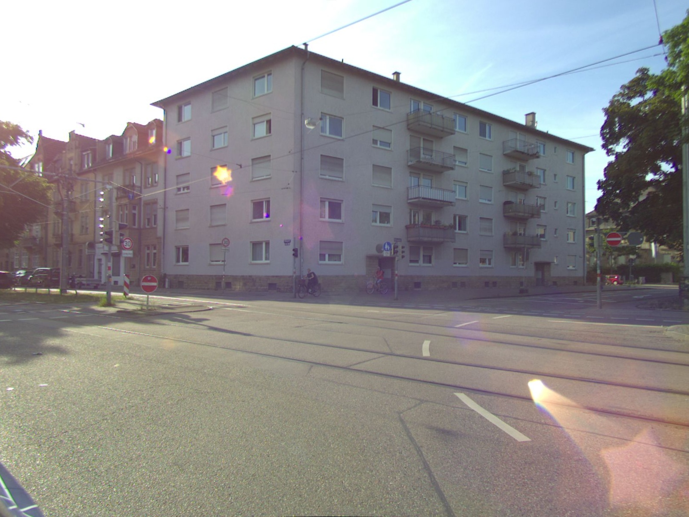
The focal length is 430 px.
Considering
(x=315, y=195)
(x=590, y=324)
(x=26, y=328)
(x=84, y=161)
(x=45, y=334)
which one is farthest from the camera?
(x=84, y=161)

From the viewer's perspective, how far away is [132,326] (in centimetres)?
1069

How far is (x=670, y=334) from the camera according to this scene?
9639 mm

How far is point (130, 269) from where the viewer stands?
130ft

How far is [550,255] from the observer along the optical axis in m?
45.5

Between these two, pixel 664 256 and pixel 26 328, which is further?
pixel 664 256

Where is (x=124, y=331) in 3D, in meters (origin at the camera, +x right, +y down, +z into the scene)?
(-5.17, 1.66, 9.99)

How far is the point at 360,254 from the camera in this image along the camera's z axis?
1222 inches

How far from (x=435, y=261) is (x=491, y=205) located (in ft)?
30.1

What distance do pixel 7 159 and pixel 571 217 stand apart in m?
51.4

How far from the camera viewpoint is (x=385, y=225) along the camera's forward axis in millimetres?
32649

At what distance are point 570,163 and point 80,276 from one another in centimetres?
5481

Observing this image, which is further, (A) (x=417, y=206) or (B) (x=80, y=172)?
(B) (x=80, y=172)

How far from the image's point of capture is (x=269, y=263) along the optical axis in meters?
28.9

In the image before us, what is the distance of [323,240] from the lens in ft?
95.9

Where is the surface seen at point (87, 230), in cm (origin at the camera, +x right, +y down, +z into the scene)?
(-2701, -285, 4446)

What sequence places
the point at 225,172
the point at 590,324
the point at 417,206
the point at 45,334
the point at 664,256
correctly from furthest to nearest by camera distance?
the point at 664,256 → the point at 417,206 → the point at 225,172 → the point at 590,324 → the point at 45,334

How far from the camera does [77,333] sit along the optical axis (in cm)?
941

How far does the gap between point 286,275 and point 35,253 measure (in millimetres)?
41140

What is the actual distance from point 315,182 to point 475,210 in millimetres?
16818

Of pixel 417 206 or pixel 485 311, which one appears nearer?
pixel 485 311

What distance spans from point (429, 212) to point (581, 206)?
2488 centimetres

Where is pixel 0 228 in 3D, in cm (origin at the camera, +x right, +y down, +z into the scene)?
(-2248, -194, 2753)
